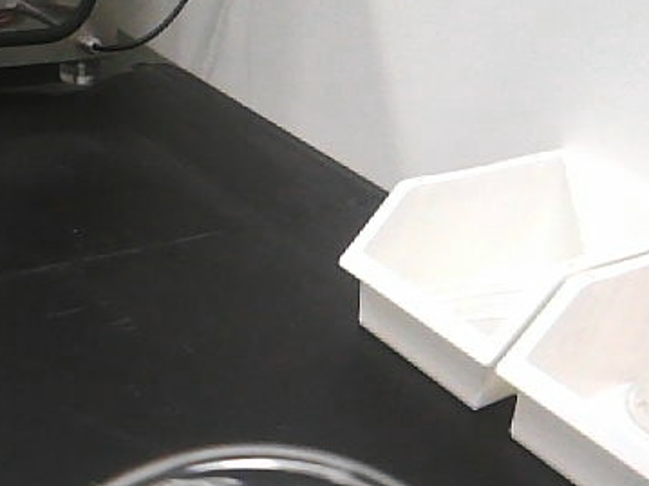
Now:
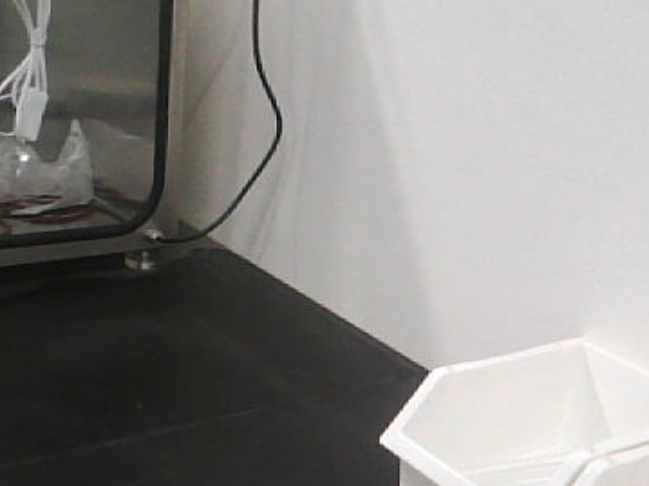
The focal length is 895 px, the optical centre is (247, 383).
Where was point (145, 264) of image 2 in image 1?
[82, 78]
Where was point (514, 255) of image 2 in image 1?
[492, 55]
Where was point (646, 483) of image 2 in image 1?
[627, 301]
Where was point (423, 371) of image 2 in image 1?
[388, 192]
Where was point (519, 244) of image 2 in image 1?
[498, 42]
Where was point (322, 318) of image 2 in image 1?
[279, 140]
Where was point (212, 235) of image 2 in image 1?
[154, 46]
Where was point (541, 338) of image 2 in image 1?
[517, 151]
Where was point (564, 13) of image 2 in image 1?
out of view
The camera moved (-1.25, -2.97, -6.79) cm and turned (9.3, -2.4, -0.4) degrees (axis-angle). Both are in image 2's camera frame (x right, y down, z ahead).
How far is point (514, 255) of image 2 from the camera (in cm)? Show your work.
Same point in image 1: (492, 55)
Lens distortion: small
Without the rotation = (492, 55) rotated by (-9.3, 2.4, 0.4) degrees = (523, 211)
Disparity in y = 211 − 255 = -44 px
Pixels from centre = 211 − 383 = -172 px
Depth = (focal length × move down − pixels from centre × move ahead) / disparity = (895 × (-2.97) − (-172) × (-6.79)) / (-44) = (-2658.15 − 1167.88) / (-44) = -3826.03 / (-44) = 87.0 cm
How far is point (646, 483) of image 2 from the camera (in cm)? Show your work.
Same point in image 1: (627, 301)
Lens distortion: small
Without the rotation = (627, 301) rotated by (-9.3, 2.4, 0.4) degrees = (672, 449)
Disparity in y = 449 − 483 = -34 px
Pixels from centre = 449 − 383 = 66 px
Depth = (focal length × move down − pixels from centre × move ahead) / disparity = (895 × (-2.97) − 66 × (-6.79)) / (-34) = (-2658.15 − (-448.14)) / (-34) = -2210.01 / (-34) = 65.0 cm
